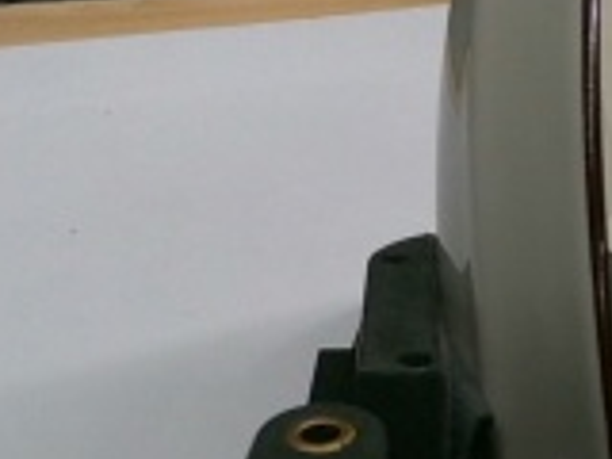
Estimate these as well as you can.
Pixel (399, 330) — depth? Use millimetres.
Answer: Approx. 88 millimetres
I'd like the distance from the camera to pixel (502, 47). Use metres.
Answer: Approx. 0.074 metres
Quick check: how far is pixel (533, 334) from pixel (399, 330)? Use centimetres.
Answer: Approx. 2.0 centimetres
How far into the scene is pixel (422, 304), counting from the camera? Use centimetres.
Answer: Approx. 9.4 centimetres
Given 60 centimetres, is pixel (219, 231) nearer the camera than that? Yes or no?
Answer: Yes
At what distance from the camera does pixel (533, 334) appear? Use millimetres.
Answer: Approx. 70 millimetres
